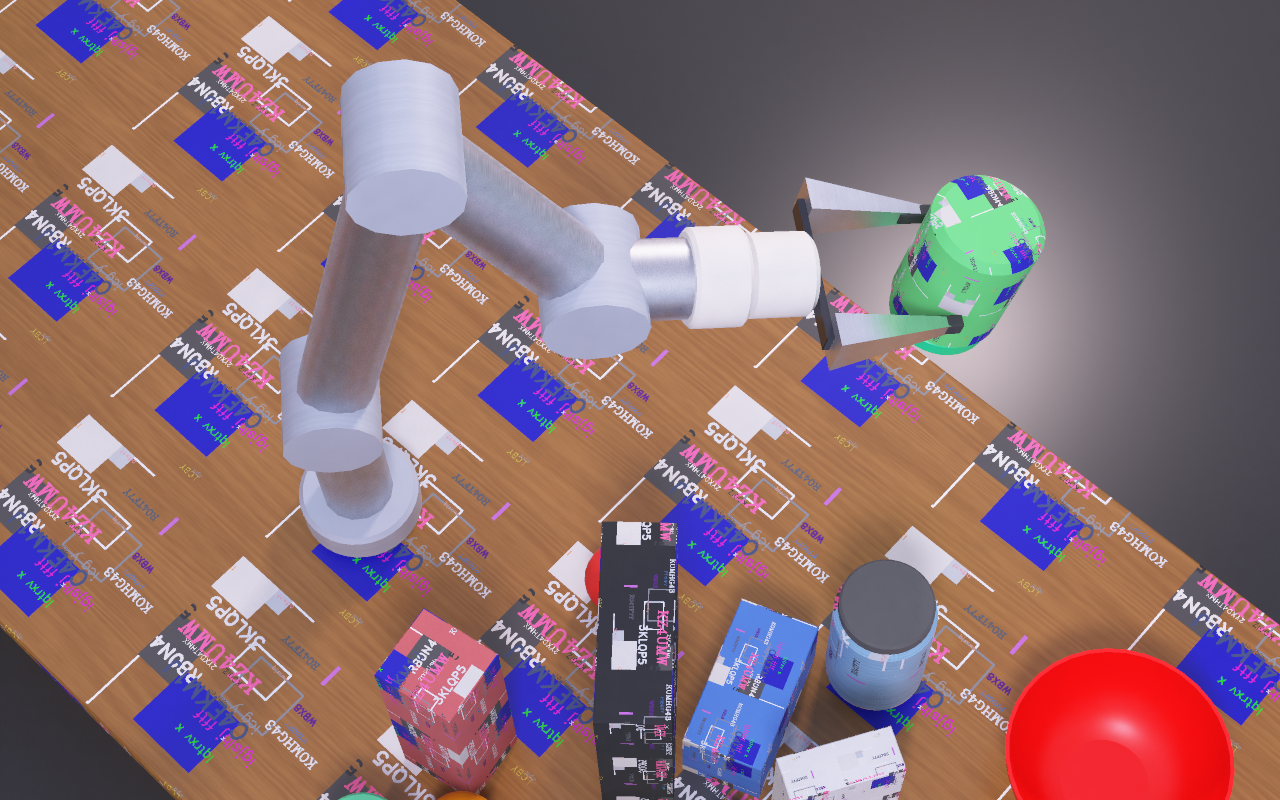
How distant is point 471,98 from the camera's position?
207.5cm

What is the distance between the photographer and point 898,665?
1689 millimetres

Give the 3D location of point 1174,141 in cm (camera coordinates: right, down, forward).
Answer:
(69.5, -33.6, 281.7)

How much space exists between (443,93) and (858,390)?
2.105ft

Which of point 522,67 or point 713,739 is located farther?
point 522,67

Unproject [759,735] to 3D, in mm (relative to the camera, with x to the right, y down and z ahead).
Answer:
(94, 263, 1702)

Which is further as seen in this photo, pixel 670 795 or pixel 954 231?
pixel 670 795

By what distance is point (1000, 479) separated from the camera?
6.170 feet

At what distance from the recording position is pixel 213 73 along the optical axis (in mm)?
2095

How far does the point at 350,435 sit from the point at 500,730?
10.42 inches

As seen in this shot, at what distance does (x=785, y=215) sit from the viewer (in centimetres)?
277.7

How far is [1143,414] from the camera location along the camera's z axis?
8.649ft

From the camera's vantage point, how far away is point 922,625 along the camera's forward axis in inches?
65.81

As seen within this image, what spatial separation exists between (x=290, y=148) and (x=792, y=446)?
1.849 ft

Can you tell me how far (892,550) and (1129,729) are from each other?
0.25 m

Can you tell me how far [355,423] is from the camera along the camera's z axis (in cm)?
166.5

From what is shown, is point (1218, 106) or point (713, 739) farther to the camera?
point (1218, 106)

